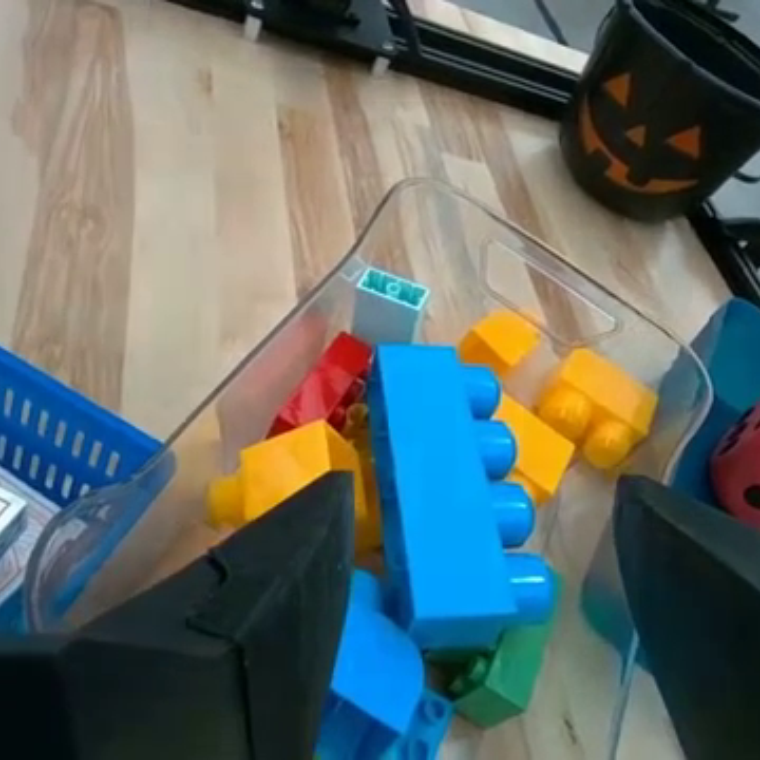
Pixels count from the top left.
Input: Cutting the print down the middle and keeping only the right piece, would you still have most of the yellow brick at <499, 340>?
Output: yes
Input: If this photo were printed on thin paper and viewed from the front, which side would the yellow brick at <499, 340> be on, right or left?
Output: right
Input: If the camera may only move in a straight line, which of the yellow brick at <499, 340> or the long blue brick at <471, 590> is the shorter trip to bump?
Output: the long blue brick
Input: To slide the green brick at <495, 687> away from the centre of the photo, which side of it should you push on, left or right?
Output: left
